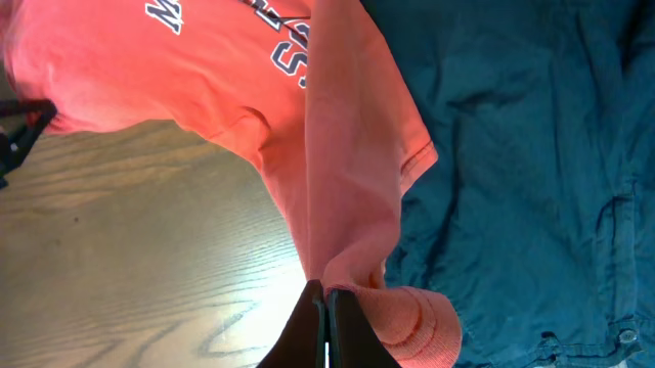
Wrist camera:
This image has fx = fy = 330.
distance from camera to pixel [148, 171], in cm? 39.3 cm
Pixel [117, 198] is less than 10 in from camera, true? no
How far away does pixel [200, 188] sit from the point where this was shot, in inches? 15.5 in
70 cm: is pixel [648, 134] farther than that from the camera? no
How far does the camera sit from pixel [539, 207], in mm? 334 mm
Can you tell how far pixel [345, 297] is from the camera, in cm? 8.1 cm
